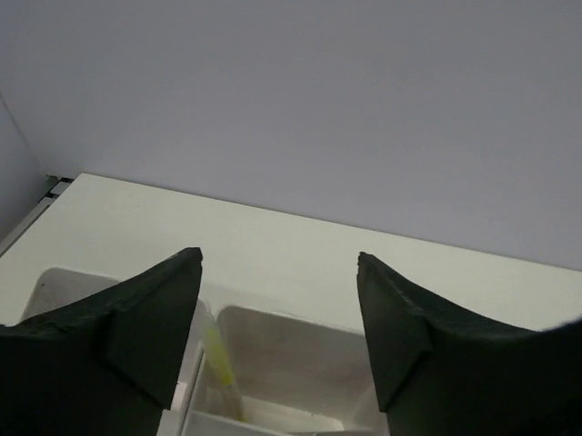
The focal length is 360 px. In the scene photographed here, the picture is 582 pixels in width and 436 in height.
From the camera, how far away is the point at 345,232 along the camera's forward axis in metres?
0.41

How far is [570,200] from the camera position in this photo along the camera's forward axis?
13.08 inches

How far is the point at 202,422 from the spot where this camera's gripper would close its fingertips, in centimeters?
8.6

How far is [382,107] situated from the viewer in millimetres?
304

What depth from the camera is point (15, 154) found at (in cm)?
40.7

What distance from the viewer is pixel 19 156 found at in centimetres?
41.3

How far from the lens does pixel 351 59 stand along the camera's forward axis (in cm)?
28.1

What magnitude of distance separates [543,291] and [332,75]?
1.027ft

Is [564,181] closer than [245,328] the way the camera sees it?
No

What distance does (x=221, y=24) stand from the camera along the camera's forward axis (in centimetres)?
28.1

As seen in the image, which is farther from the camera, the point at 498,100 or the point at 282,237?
the point at 282,237

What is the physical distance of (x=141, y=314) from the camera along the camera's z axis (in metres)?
0.10

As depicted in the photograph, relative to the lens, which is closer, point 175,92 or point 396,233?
point 175,92

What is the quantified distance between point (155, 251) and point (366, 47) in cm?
27.4

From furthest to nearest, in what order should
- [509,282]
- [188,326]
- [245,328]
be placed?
[509,282] > [245,328] > [188,326]

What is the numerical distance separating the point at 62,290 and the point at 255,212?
247mm

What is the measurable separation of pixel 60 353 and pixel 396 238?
0.38 m

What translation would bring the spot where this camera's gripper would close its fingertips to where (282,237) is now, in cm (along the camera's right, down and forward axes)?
(-0.3, 0.1, 24.6)

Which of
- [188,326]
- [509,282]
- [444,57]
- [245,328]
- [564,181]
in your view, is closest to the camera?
[188,326]

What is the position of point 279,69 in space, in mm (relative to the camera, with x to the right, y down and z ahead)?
(-10, -127, 298)

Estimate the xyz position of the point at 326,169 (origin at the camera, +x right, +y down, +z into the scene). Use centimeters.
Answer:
(3.6, -5.3, 36.2)

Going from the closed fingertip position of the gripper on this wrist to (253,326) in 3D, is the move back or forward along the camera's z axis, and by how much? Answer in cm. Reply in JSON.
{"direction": "forward", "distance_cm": 3.7}

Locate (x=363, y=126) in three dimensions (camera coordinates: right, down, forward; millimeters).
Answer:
(65, -85, 320)

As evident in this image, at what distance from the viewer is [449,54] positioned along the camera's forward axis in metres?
0.26

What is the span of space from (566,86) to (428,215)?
16.0 cm

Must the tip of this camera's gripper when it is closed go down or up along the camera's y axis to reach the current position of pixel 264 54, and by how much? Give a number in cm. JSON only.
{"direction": "up", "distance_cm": 15.4}

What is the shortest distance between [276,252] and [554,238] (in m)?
0.29
